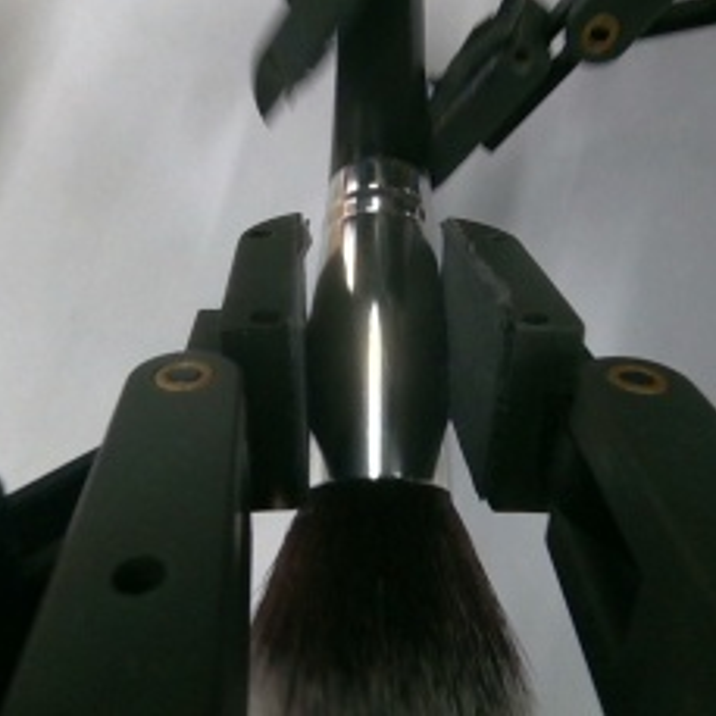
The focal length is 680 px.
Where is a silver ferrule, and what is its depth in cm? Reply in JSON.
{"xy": [376, 386], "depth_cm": 9.4}
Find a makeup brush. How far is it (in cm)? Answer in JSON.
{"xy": [383, 639], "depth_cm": 7.8}
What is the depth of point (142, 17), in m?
0.192
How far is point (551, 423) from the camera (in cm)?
8.4
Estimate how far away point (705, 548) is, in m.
0.055
